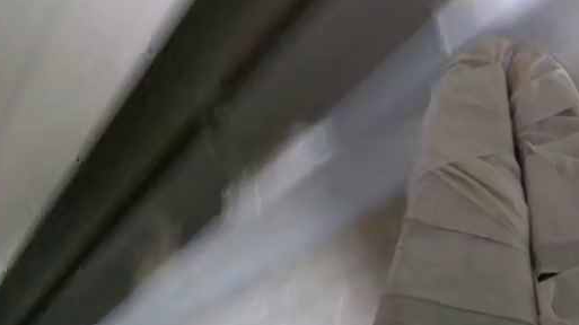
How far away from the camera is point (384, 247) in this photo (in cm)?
154.0

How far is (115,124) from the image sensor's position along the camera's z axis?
0.549m

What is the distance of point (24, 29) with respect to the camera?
0.361 meters

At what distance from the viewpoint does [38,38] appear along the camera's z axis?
14.81 inches

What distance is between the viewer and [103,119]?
539 mm
